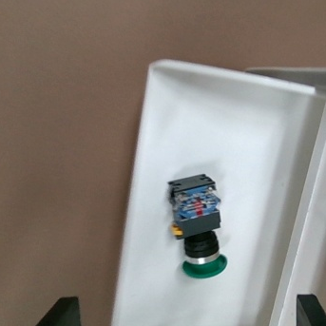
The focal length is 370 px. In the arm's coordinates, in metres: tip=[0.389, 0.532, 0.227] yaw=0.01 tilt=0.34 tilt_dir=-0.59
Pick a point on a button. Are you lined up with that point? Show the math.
Button: at (199, 226)
Going straight down, the gripper lands at: (147, 193)
Gap right in the picture: about 0.034 m
Gap up in the picture: about -0.021 m
Picture right, in the arm's axes = (cos(yaw), sin(yaw)) = (cos(0.01), sin(0.01)) = (1.000, 0.010)
Picture up, in the arm's axes = (-sin(yaw), cos(yaw)) = (-0.010, 1.000)
Move = gap right * picture right + gap up * picture up = 0.034 * (1.000, 0.010) + (-0.021) * (-0.010, 1.000) = (0.034, -0.021) m
New position = tip + move = (0.389, 0.532) + (0.034, -0.021) = (0.423, 0.511) m
Length of the move = sqrt(0.034^2 + (-0.021)^2) = 0.040 m
Lined up (within 0.02 m)? 0.040 >= 0.02, so no
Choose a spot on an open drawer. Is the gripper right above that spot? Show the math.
Open drawer: at (191, 128)
Going straight down, the gripper lands at: (147, 193)
Gap right in the picture: about 0.037 m
Gap up in the picture: about 0.049 m
Picture right, in the arm's axes = (cos(yaw), sin(yaw)) = (cos(0.01), sin(0.01)) = (1.000, 0.010)
Picture up, in the arm's axes = (-sin(yaw), cos(yaw)) = (-0.010, 1.000)
Move = gap right * picture right + gap up * picture up = 0.037 * (1.000, 0.010) + 0.049 * (-0.010, 1.000) = (0.037, 0.049) m
New position = tip + move = (0.389, 0.532) + (0.037, 0.049) = (0.426, 0.581) m
Length of the move = sqrt(0.037^2 + 0.049^2) = 0.061 m
Lined up (within 0.02 m)? 0.061 >= 0.02, so no
